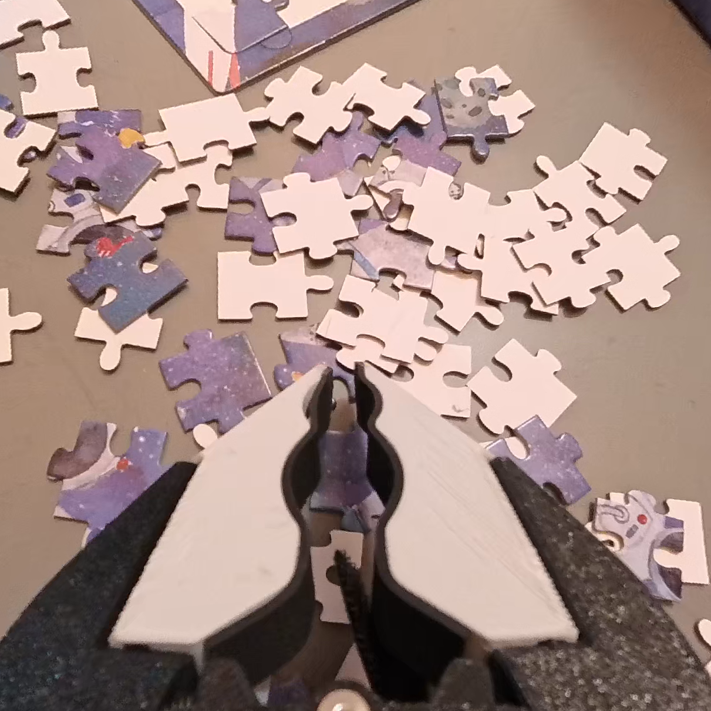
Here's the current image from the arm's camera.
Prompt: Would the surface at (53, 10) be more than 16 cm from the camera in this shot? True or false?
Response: true

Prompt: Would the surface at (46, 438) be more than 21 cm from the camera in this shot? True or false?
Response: false

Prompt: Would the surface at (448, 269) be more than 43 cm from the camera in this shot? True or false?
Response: false

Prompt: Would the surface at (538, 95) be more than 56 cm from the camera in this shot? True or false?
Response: false

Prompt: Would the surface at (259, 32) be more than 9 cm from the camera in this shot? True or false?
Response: true

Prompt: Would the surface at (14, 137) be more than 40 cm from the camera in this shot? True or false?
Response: false

